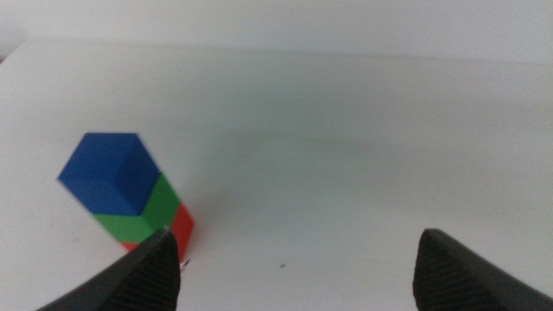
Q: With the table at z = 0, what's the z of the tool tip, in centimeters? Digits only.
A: 25.4
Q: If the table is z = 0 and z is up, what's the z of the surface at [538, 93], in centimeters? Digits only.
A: 0.0
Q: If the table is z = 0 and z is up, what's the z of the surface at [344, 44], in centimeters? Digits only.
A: 2.3
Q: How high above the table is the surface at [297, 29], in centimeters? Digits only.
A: 4.6
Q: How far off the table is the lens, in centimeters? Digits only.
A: 36.5
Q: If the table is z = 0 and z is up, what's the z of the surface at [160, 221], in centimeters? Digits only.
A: 7.2
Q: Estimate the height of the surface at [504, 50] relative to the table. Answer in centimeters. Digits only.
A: 2.3
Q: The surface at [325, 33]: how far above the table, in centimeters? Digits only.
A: 4.0
